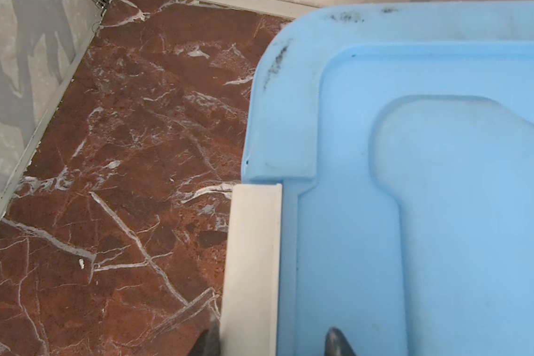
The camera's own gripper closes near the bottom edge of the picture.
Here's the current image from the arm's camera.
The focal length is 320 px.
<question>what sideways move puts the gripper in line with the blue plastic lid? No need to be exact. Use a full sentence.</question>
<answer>The off-center distance of the blue plastic lid from the gripper centerline is 3 inches to the right.</answer>
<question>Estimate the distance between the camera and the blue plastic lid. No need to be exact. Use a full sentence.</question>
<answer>Along the camera's viewing axis, the blue plastic lid is 4 inches out.</answer>
